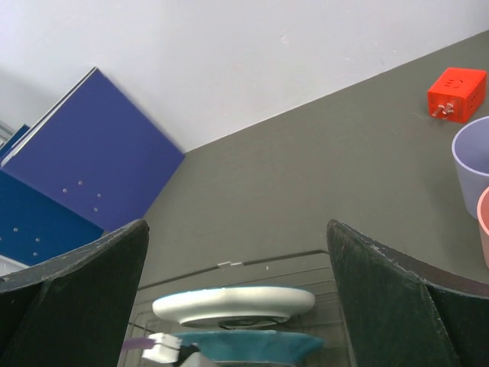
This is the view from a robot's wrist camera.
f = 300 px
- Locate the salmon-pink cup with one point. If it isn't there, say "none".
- (484, 222)
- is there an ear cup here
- No.
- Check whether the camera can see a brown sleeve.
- No.
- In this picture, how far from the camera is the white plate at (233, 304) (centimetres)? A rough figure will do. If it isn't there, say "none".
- 30 centimeters.
